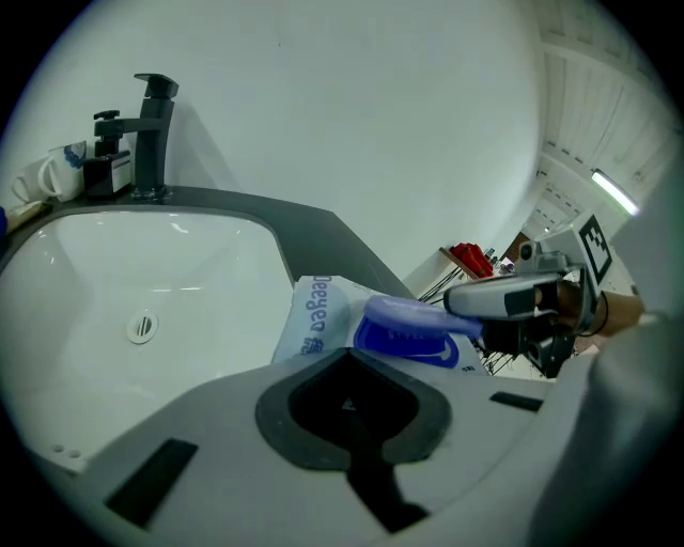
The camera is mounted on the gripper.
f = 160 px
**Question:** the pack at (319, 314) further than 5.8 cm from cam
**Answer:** Yes

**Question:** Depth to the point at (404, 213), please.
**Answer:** Somewhere near 58.3 cm.

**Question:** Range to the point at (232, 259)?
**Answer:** 21.5 cm from the camera.

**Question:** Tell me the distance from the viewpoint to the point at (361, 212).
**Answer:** It's roughly 47.9 cm from the lens.

